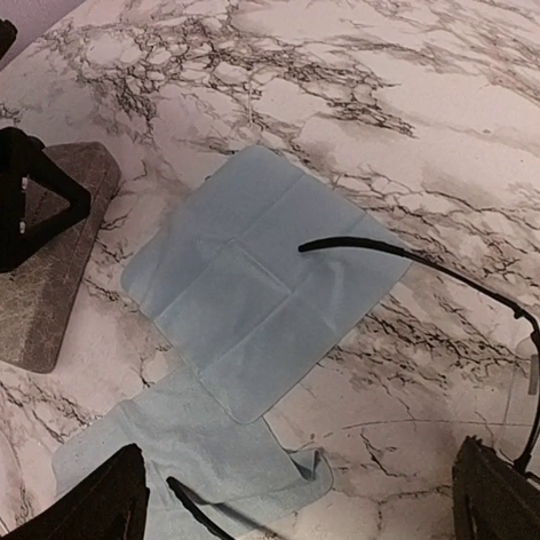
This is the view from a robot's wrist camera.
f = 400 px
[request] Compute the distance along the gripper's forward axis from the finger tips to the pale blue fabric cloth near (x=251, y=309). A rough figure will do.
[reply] approximately 12 centimeters
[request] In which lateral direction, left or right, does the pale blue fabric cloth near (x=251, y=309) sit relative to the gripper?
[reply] left
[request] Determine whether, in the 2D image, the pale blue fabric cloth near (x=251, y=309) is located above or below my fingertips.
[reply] above
